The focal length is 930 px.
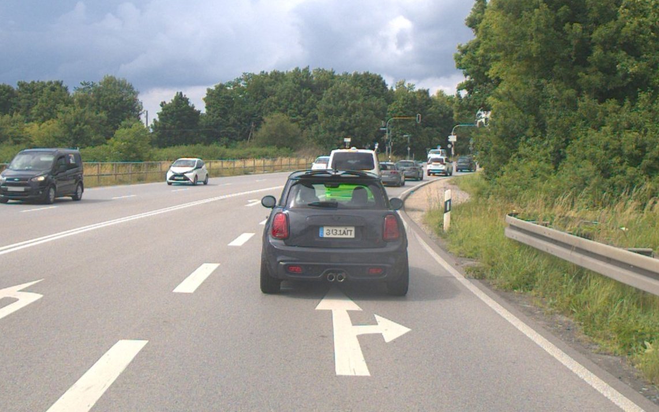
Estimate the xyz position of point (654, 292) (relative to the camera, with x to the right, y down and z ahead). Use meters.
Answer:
(2.77, 0.70, 8.14)

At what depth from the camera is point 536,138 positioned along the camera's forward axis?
91.3ft

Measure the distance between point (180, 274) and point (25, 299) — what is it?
276 cm

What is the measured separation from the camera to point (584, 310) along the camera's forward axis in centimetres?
972

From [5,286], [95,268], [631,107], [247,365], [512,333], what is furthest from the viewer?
[631,107]

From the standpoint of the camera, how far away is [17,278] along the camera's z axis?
1173cm

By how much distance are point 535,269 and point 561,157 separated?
17.9 metres

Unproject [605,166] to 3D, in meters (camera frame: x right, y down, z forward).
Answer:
(7.30, -1.00, 25.05)

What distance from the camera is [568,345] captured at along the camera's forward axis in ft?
26.8

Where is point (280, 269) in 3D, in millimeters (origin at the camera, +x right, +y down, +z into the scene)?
(-527, 649, 10107)

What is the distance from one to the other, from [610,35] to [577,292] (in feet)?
58.2

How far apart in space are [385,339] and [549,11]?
21.1 metres

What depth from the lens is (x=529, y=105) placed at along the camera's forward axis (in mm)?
28490

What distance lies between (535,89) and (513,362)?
22.2 metres

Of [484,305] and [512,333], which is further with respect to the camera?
[484,305]

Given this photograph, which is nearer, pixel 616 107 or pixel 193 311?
pixel 193 311

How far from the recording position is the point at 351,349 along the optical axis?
7847 mm

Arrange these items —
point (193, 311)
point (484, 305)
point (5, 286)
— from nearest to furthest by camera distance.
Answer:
1. point (193, 311)
2. point (484, 305)
3. point (5, 286)

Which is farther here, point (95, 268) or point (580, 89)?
point (580, 89)

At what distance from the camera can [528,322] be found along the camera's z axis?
9399 millimetres

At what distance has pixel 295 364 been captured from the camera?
725 centimetres

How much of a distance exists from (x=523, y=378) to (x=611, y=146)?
62.9 ft

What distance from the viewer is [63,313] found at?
366 inches
